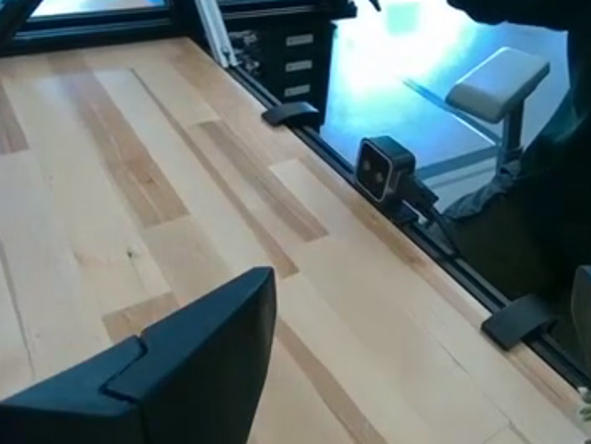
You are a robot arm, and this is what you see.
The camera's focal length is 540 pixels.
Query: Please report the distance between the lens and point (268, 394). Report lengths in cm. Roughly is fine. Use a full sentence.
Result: The range from the camera to point (268, 394) is 34 centimetres.
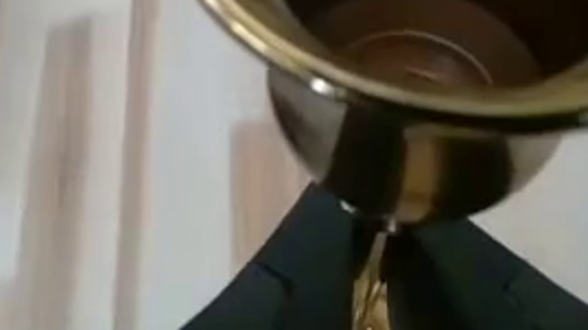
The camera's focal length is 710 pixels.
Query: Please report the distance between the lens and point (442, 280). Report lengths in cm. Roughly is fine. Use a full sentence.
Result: The range from the camera to point (442, 280) is 7 centimetres.
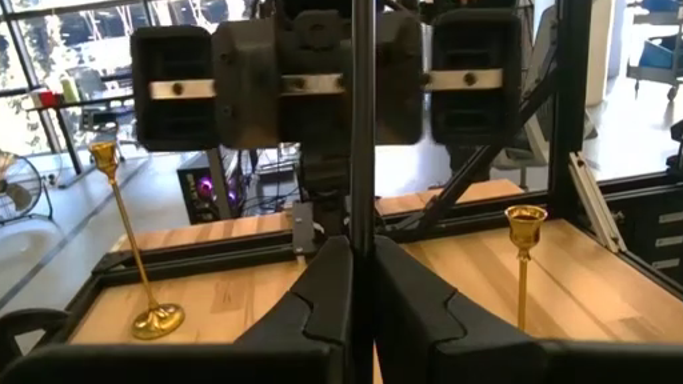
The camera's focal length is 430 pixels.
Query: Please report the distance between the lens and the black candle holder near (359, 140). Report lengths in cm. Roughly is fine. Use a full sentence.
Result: The range from the camera to the black candle holder near (359, 140) is 10 centimetres.
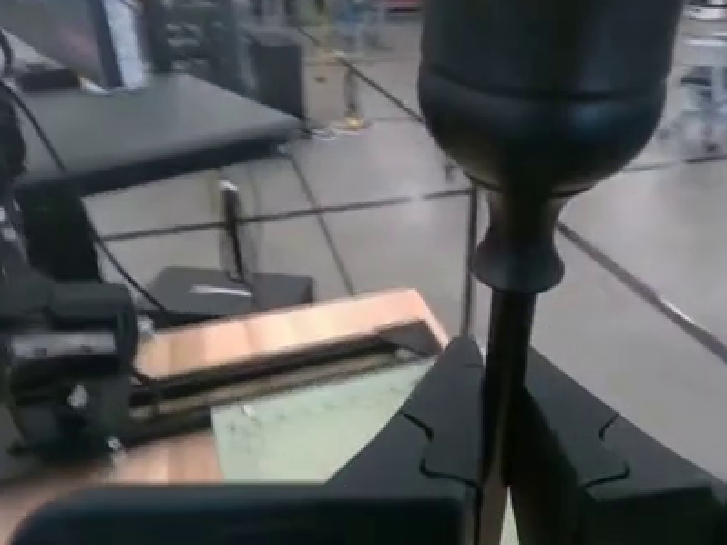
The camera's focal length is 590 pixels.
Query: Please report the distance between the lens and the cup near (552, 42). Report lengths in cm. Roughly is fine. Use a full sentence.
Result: The range from the camera to the cup near (552, 42) is 6 centimetres.
